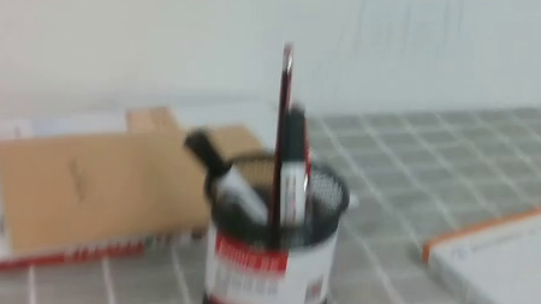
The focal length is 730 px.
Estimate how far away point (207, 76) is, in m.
0.721
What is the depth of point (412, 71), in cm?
80.1
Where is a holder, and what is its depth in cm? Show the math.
Position in the image: (271, 272)
Edges: (207, 254), (333, 257)
Size in pixels = √((333 - 207)² + (257 - 254)²) = 126 px
Actual size ≈ 7.8 cm
Distance from the camera = focal length · actual size / size in pixels = 730 · 7.8 / 126 = 45.2 cm
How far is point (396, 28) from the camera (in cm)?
76.7
